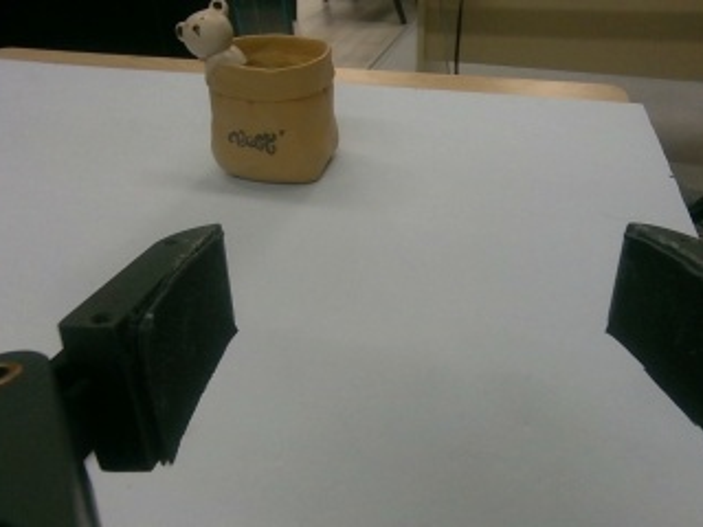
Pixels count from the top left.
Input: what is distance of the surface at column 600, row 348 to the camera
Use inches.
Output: Seen from the camera, the surface at column 600, row 348 lies at a depth of 7.8 inches.
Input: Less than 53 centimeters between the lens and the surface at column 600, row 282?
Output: Yes.
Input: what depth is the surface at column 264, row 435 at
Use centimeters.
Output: The surface at column 264, row 435 lies at roughly 18.4 centimeters from the camera.
